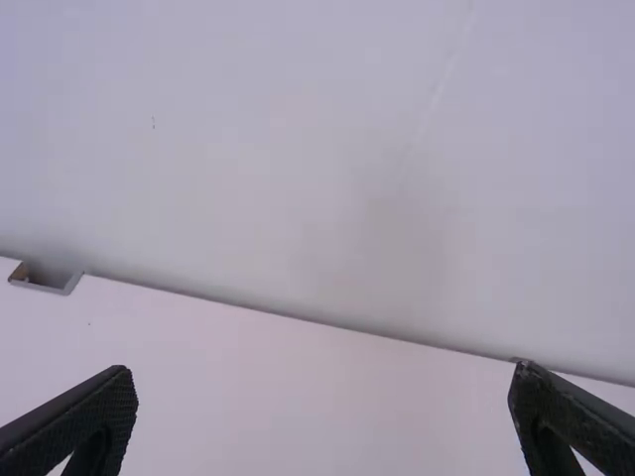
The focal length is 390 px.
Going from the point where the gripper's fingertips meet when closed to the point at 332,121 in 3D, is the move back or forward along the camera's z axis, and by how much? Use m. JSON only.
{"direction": "forward", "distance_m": 0.206}

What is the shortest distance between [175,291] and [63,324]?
118 mm

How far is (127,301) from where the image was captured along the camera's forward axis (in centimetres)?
42.1

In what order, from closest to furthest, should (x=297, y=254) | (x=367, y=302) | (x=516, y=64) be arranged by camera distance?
(x=516, y=64) → (x=297, y=254) → (x=367, y=302)

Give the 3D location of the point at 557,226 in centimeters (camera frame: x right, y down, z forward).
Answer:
(21.5, -1.4, 34.9)

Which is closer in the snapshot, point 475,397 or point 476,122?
point 476,122

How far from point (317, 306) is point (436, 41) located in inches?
11.99

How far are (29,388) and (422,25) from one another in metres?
0.430

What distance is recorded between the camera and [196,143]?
0.326 meters

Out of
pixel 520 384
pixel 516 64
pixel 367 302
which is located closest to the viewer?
pixel 520 384

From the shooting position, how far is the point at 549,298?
41.7 centimetres

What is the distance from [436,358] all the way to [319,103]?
12.83 inches

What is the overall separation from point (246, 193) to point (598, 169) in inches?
11.58

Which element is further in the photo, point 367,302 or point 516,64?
point 367,302

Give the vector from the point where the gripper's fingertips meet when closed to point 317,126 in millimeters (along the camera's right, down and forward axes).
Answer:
(-2, -126, 209)

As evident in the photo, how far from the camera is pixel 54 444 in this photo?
0.222 feet

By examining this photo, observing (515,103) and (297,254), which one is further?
(297,254)

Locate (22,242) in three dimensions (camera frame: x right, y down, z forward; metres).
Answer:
(-0.334, 0.000, 0.433)

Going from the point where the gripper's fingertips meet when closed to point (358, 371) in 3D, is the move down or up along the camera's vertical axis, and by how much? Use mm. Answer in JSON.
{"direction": "down", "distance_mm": 106}

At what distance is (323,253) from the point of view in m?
0.401

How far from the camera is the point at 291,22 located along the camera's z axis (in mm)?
255

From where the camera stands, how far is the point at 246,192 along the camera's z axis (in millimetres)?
356

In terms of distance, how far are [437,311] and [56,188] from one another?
0.421 metres

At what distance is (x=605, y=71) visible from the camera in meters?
0.258

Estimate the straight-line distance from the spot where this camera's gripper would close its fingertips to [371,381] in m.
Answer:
0.351

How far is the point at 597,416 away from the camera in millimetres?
66

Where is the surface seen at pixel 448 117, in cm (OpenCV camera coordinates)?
(9.7, -9.3, 28.9)
